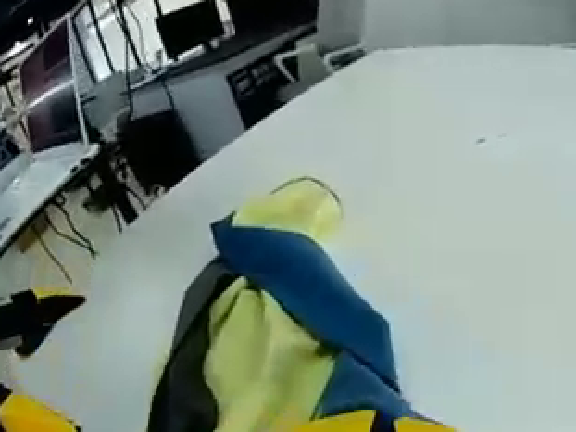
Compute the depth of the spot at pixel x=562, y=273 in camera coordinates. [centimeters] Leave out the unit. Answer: 25.9
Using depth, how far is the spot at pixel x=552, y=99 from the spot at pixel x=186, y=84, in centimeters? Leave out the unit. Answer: 215.9
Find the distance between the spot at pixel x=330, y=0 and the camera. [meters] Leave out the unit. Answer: 2.110
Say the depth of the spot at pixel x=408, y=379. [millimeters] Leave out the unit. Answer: 243
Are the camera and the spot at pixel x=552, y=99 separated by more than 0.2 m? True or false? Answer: True.
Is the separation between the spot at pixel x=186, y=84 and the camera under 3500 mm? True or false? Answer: True.
